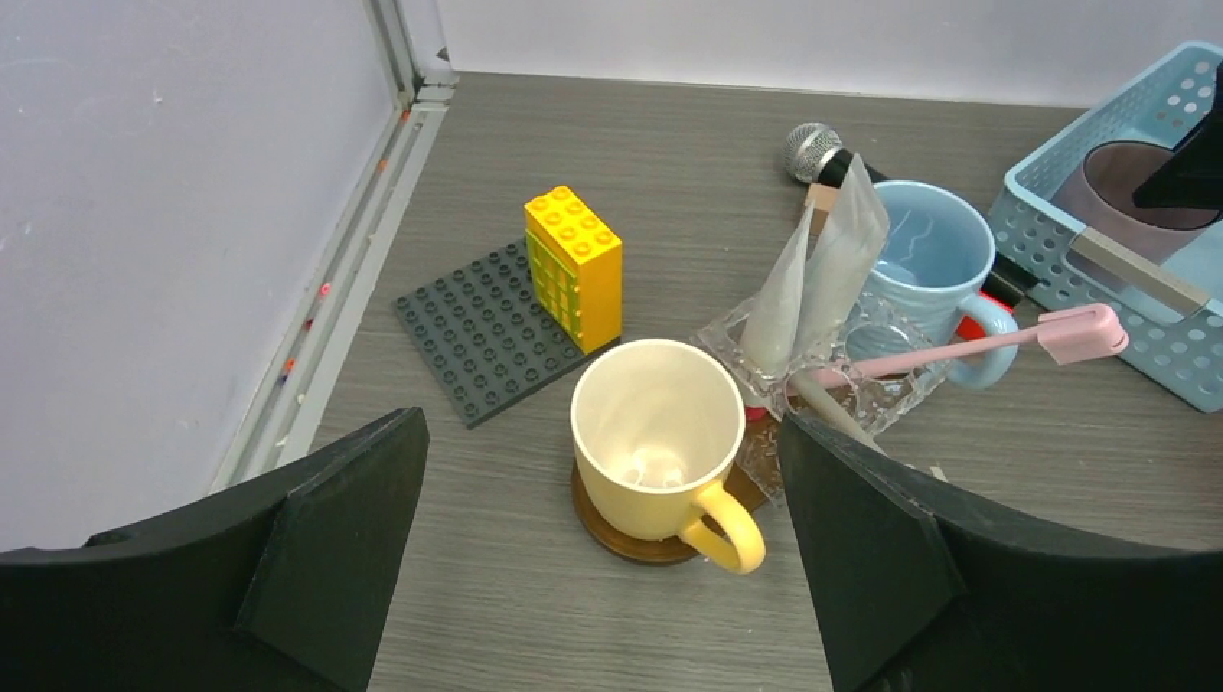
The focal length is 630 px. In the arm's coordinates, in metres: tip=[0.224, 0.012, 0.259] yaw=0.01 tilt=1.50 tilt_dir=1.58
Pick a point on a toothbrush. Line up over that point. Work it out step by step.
Toothbrush: at (1080, 332)
Spot straight below the gripper: (609, 637)
Gap right in the image ~ 0.198 m
Gap up in the image ~ 0.082 m
Image right, in the arm's axes = (cos(yaw), sin(yaw)) = (cos(0.01), sin(0.01)) = (1.000, 0.010)
Image up, in the arm's axes = (-sin(yaw), cos(yaw)) = (-0.010, 1.000)
Move = gap right * image right + gap up * image up = 0.198 * (1.000, 0.010) + 0.082 * (-0.010, 1.000) = (0.197, 0.084) m
Target = tip + move = (0.224, 0.012) + (0.197, 0.084) = (0.421, 0.096) m
Distance to move = sqrt(0.197**2 + 0.084**2) = 0.214 m
Already lined up (within 0.02 m)? 0.214 >= 0.02, so no
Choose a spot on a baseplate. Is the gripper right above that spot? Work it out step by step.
Baseplate: at (495, 346)
Spot straight below the gripper: (609, 637)
Gap right in the image ~ -0.083 m
Gap up in the image ~ 0.193 m
Image right, in the arm's axes = (cos(yaw), sin(yaw)) = (cos(0.01), sin(0.01)) = (1.000, 0.010)
Image up, in the arm's axes = (-sin(yaw), cos(yaw)) = (-0.010, 1.000)
Move = gap right * image right + gap up * image up = -0.083 * (1.000, 0.010) + 0.193 * (-0.010, 1.000) = (-0.085, 0.192) m
Target = tip + move = (0.224, 0.012) + (-0.085, 0.192) = (0.139, 0.204) m
Distance to move = sqrt((-0.085)**2 + 0.192**2) = 0.210 m
Lined up (within 0.02 m)? 0.210 >= 0.02, so no
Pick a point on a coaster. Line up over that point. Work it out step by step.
Coaster: at (668, 551)
Spot straight below the gripper: (609, 637)
Gap right in the image ~ 0.033 m
Gap up in the image ~ 0.040 m
Image right, in the arm's axes = (cos(yaw), sin(yaw)) = (cos(0.01), sin(0.01)) = (1.000, 0.010)
Image up, in the arm's axes = (-sin(yaw), cos(yaw)) = (-0.010, 1.000)
Move = gap right * image right + gap up * image up = 0.033 * (1.000, 0.010) + 0.040 * (-0.010, 1.000) = (0.033, 0.040) m
Target = tip + move = (0.224, 0.012) + (0.033, 0.040) = (0.257, 0.052) m
Distance to move = sqrt(0.033**2 + 0.040**2) = 0.052 m
Already lined up (within 0.02 m)? 0.052 >= 0.02, so no
